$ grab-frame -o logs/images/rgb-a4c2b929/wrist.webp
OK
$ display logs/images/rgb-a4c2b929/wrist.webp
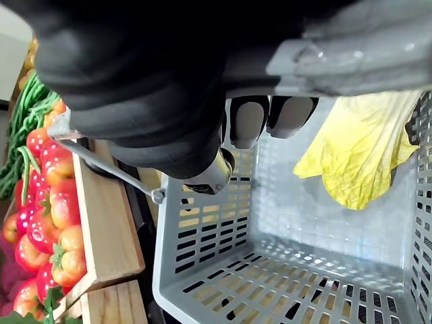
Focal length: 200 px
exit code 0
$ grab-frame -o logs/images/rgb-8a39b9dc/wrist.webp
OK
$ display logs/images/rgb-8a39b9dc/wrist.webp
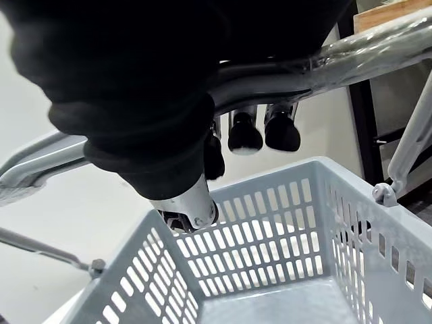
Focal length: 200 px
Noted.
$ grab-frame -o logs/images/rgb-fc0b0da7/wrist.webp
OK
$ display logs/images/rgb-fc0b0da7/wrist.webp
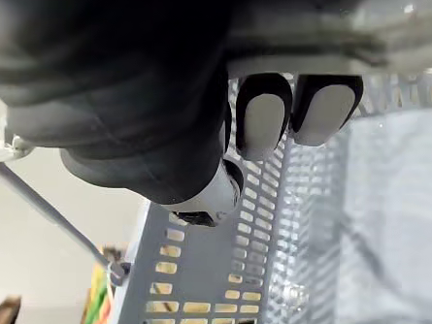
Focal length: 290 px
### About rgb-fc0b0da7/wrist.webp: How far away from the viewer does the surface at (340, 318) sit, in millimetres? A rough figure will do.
265mm

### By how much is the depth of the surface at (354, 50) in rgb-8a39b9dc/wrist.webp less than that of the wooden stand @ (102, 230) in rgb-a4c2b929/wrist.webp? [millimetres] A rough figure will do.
211mm

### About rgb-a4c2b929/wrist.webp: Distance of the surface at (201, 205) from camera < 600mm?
yes

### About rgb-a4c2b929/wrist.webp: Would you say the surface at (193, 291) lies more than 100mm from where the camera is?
yes

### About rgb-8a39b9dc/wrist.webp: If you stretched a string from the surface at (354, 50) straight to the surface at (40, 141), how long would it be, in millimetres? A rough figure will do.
190mm

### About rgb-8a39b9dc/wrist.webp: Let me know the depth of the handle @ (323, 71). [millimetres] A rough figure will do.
101mm

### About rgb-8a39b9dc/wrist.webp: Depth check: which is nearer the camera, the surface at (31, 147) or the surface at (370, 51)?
the surface at (370, 51)

